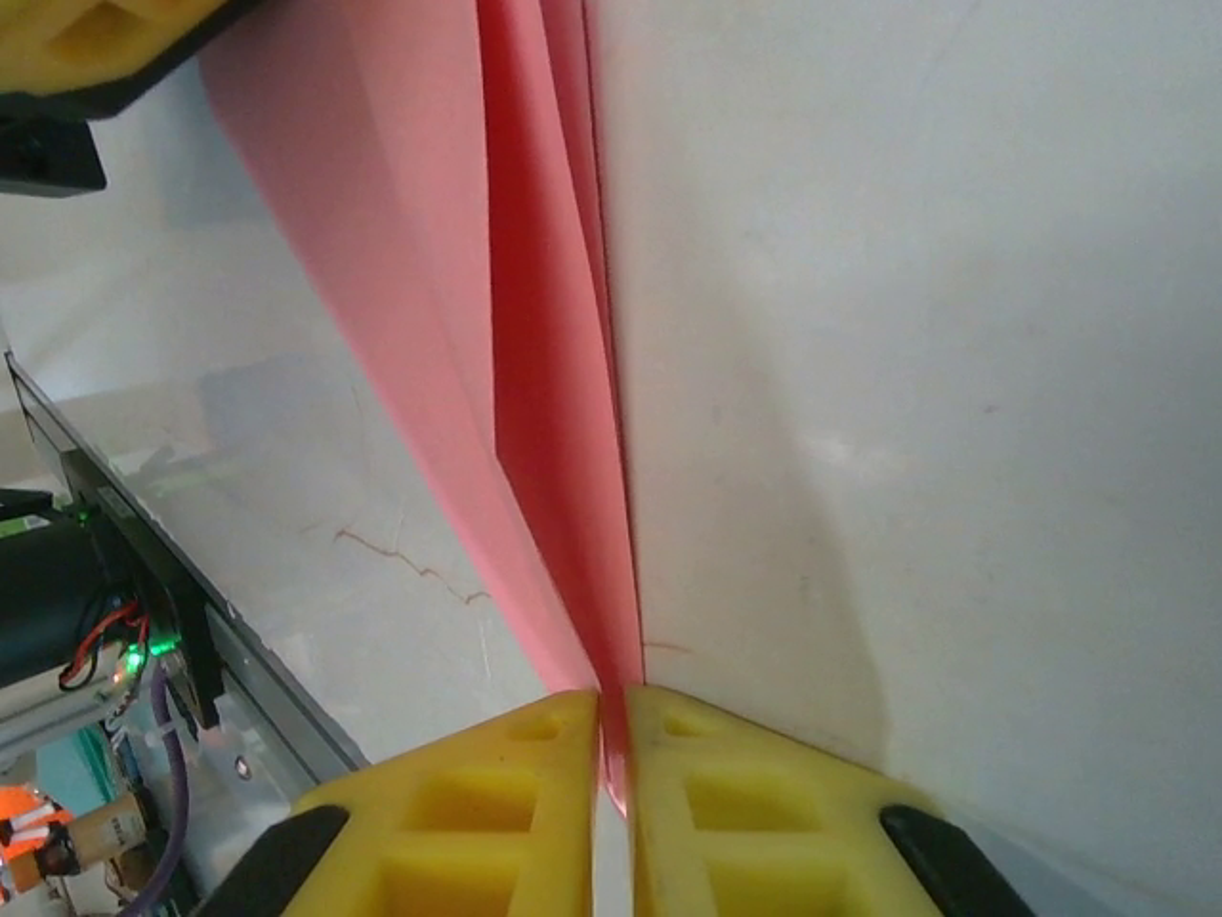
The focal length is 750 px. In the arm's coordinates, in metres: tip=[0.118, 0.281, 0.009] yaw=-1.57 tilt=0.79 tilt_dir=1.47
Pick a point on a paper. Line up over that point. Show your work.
Paper: pixel (545, 344)
Where the gripper would land: (630, 718)
Gap right in the picture ~ -0.012 m
Gap up in the picture ~ 0.046 m
Picture right, in the arm's axes = (cos(yaw), sin(yaw)) = (cos(-1.57), sin(-1.57)) = (0.001, -1.000)
Picture up, in the arm's axes = (-sin(yaw), cos(yaw)) = (1.000, 0.001)
Move = gap right * picture right + gap up * picture up = -0.012 * (0.001, -1.000) + 0.046 * (1.000, 0.001) = (0.046, 0.012) m
Target = tip + move = (0.118, 0.281) + (0.046, 0.012) = (0.164, 0.293) m
Length of the move = sqrt(0.046**2 + 0.012**2) = 0.048 m
Lined up already (within 0.02 m)? 0.048 >= 0.02, so no
